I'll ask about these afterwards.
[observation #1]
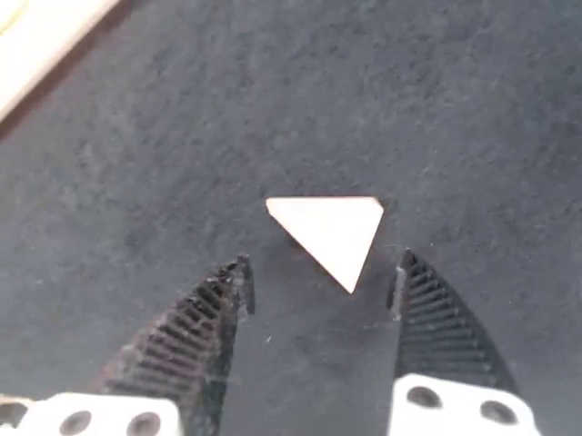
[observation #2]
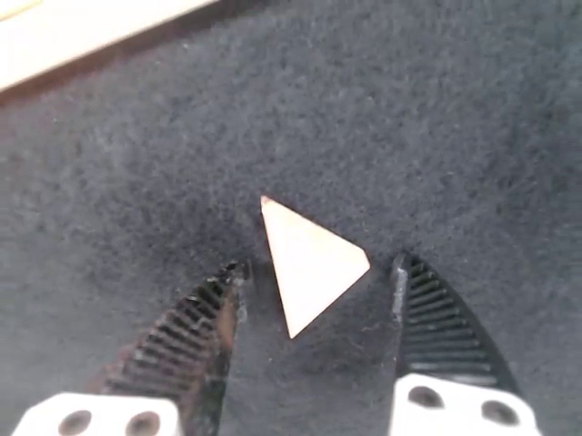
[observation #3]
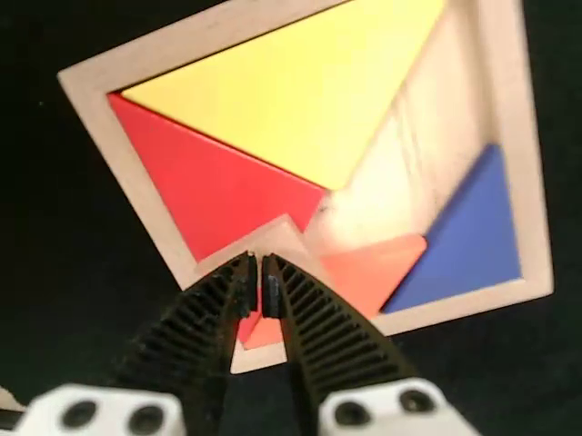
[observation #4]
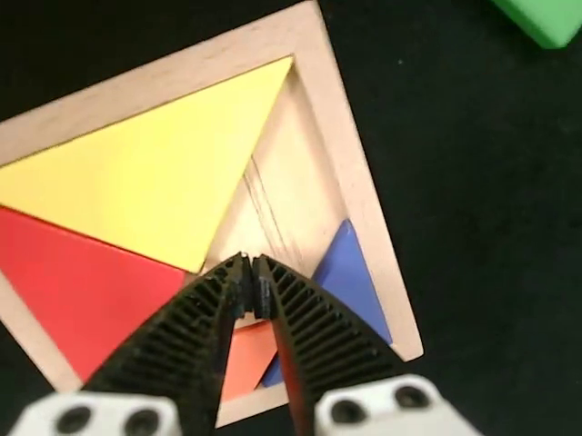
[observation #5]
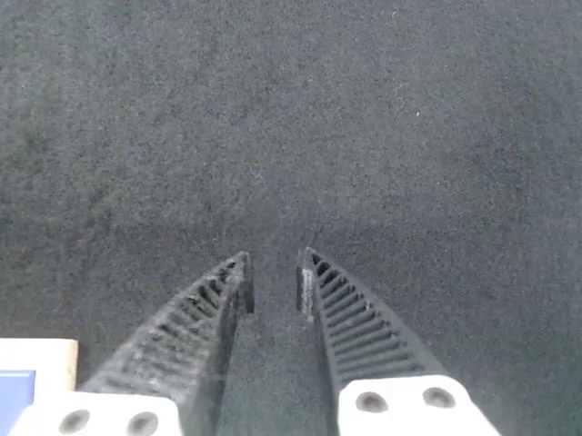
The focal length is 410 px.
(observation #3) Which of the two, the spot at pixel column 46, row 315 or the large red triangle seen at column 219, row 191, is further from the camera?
Farther: the spot at pixel column 46, row 315

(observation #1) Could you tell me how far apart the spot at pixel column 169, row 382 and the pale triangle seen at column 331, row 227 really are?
I get 7.1 cm.

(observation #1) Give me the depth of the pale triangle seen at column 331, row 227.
About 13.5 cm from the camera.

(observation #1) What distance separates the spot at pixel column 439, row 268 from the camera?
The depth is 14.6 cm.

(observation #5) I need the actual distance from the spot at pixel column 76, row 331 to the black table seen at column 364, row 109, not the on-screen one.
roughly 14.3 cm

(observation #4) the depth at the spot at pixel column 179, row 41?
Roughly 11.2 cm from the viewpoint.

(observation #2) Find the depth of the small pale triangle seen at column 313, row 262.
Its depth is about 11.9 cm.

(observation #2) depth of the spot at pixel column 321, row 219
The camera is 11.1 cm from the spot at pixel column 321, row 219.

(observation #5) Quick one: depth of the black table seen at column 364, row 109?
That's 17.4 cm.

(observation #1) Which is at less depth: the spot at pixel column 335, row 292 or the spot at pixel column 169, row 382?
The closer one is the spot at pixel column 169, row 382.

